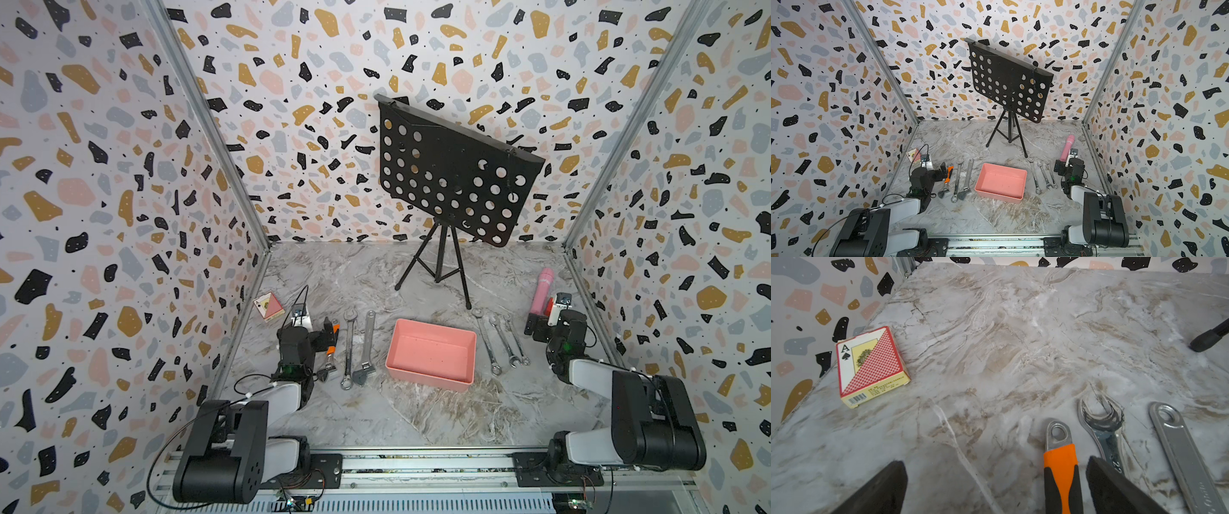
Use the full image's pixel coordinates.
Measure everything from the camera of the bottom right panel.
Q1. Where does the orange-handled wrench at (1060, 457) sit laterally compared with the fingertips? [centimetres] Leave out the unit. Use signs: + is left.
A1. -5.3

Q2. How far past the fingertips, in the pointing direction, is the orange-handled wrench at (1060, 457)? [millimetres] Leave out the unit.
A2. 45

